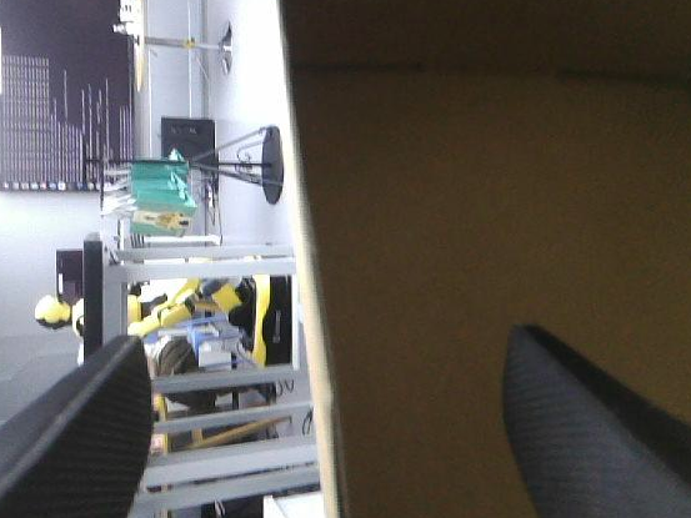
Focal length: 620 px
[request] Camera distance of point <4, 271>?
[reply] 450.2 centimeters from the camera.
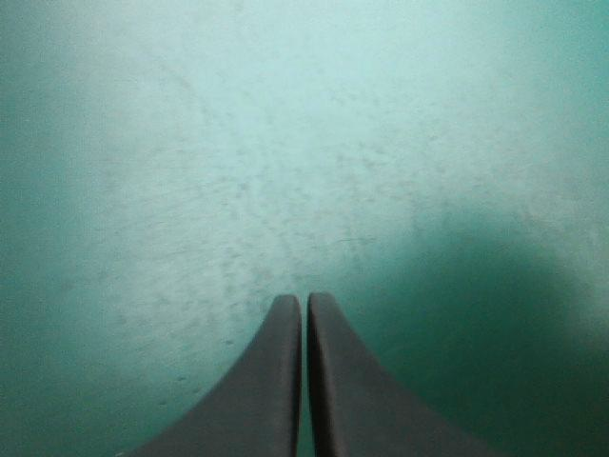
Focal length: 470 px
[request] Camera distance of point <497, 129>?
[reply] 36.6 centimeters from the camera.
